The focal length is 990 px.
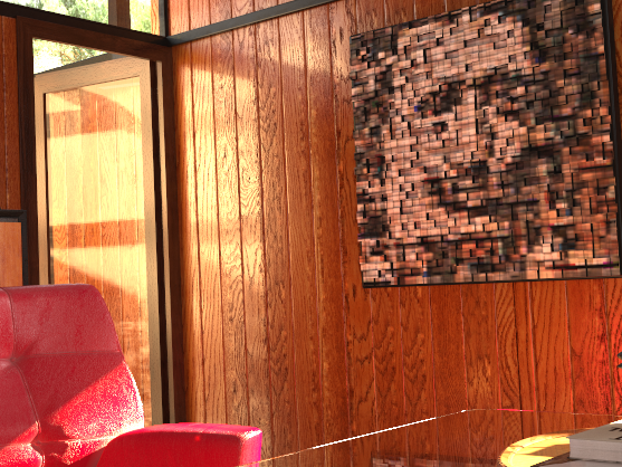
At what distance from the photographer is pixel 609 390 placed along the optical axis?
288 centimetres

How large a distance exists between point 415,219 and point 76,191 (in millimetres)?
1695

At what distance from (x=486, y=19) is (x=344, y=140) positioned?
0.68 m

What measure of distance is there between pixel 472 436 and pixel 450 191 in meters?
1.40

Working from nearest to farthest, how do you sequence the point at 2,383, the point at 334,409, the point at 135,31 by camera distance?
the point at 2,383 < the point at 334,409 < the point at 135,31

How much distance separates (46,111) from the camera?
4.33m

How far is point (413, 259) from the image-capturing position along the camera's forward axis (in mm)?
3226

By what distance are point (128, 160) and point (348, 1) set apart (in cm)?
120

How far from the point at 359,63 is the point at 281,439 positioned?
1395 mm

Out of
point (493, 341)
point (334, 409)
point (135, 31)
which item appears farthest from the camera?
point (135, 31)

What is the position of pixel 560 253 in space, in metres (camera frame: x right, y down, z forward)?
(0.73, 0.06, 2.91)

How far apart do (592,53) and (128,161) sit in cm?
201

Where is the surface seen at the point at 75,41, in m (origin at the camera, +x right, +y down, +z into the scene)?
(-0.88, -0.72, 3.67)

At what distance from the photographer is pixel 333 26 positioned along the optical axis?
353 centimetres

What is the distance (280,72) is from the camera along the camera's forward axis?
368cm

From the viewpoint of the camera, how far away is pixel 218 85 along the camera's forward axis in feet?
12.7

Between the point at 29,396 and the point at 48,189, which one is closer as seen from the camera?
the point at 29,396

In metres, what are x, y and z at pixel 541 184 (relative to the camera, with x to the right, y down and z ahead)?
(0.68, -0.14, 2.94)

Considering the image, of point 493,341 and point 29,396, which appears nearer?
point 29,396

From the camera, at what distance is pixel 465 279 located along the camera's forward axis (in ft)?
10.2

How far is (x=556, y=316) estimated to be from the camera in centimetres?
298

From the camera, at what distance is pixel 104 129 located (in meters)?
4.17

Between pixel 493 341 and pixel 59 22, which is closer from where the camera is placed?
pixel 493 341
